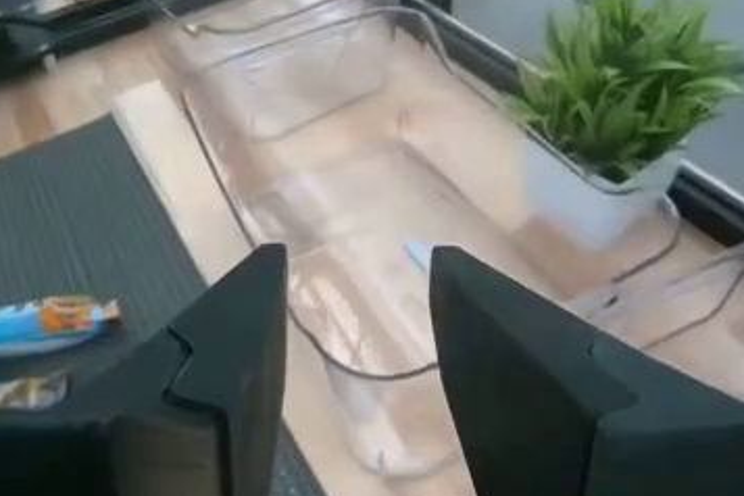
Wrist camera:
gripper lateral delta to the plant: right 159 millimeters
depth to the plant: 339 millimeters
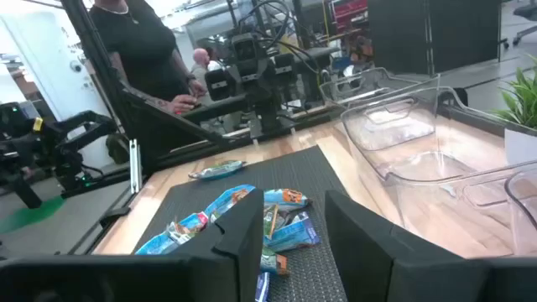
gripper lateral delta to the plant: right 273 millimeters
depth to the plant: 305 millimeters
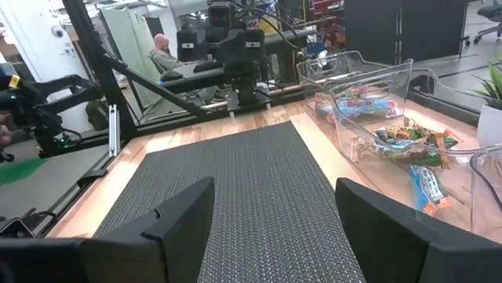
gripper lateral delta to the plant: right 294 millimeters
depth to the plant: 323 millimeters
